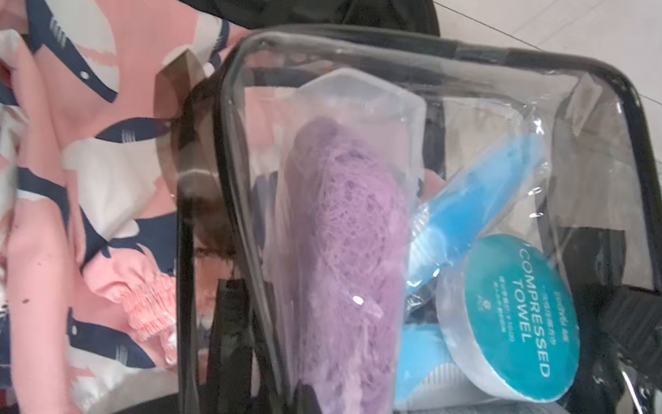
> Give me the range from the camera to the point at (518, 337).
(A) 16.6 cm
(B) 28.4 cm
A
> How far into the scene is the point at (68, 145), counting from the camera?
(A) 13.1 cm
(B) 20.1 cm
B
> How much farther from the viewer is the point at (145, 43) than the point at (292, 336)?
(A) 27.4 cm
(B) 14.2 cm
(C) 7.4 cm
B
> How far does the camera sit from the point at (450, 5)?
(A) 88.2 cm
(B) 44.9 cm
(C) 173.4 cm
B
